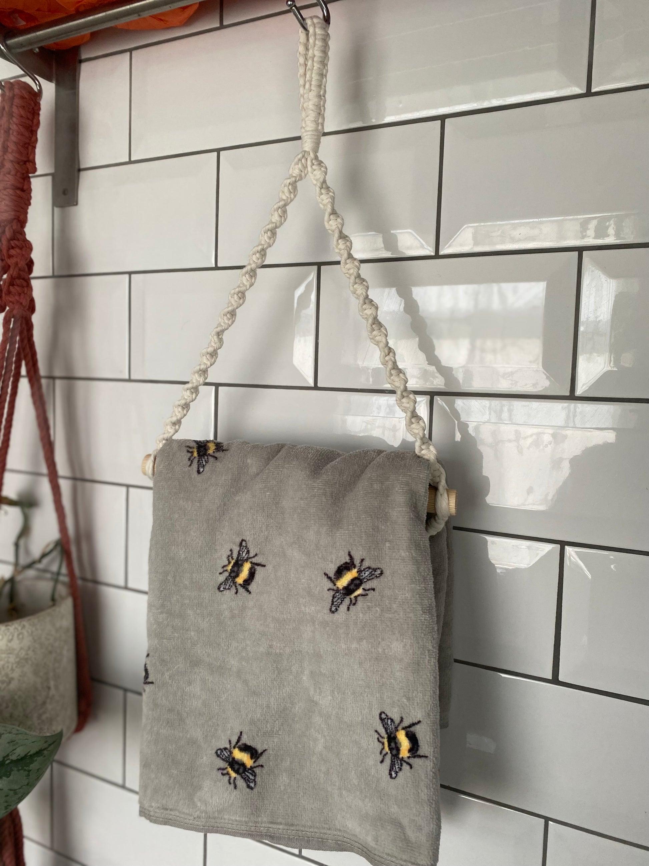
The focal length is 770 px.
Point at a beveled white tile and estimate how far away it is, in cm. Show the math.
Pixel: (455, 323)
Opposite edges: (320, 331), (572, 318)
Apparent span = sqrt((572 - 320)^2 + (331 - 318)^2) = 252 px
True span ≈ 18.1 cm
Depth = focal length * true span / apparent span = 770 * 18.1 / 252 = 55.3 cm
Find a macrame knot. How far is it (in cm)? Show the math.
Pixel: (313, 81)
Opposite edges: (311, 153), (313, 17)
Apparent span = sqrt((313 - 311)^2 + (153 - 17)^2) = 136 px
True span ≈ 9.1 cm
Depth = focal length * true span / apparent span = 770 * 9.1 / 136 = 51.5 cm
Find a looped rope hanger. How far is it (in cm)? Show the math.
Pixel: (351, 267)
Opposite edges: (303, 20), (433, 531)
Apparent span = sqrt((433 - 303)^2 + (531 - 20)^2) = 527 px
True span ≈ 35.8 cm
Depth = focal length * true span / apparent span = 770 * 35.8 / 527 = 52.3 cm
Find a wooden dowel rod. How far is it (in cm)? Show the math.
Pixel: (430, 493)
Opposite edges: (142, 464), (456, 503)
Apparent span = sqrt((456 - 142)^2 + (503 - 464)^2) = 316 px
True span ≈ 20.4 cm
Depth = focal length * true span / apparent span = 770 * 20.4 / 316 = 49.7 cm
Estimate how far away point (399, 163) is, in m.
0.566
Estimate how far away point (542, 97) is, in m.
0.524
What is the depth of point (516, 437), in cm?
54.4
